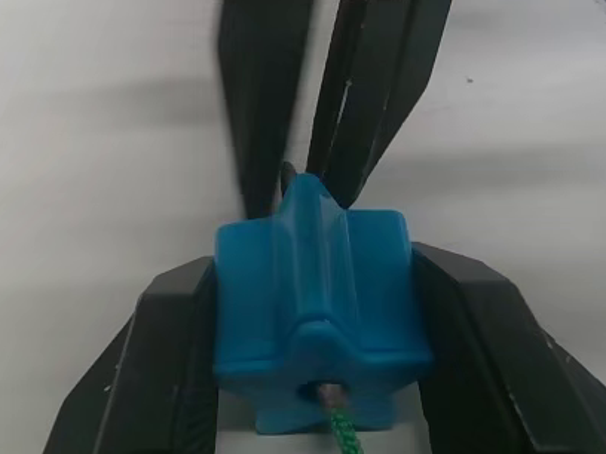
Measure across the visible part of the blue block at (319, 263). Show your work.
Physical size ≈ 3.7 cm
Endpoints: (317, 176), (325, 424)
Size in pixels = √((325 - 317)² + (424 - 176)²) = 248 px
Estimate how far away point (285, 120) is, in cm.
10.0
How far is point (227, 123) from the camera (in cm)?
10.2
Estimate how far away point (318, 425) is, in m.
0.093
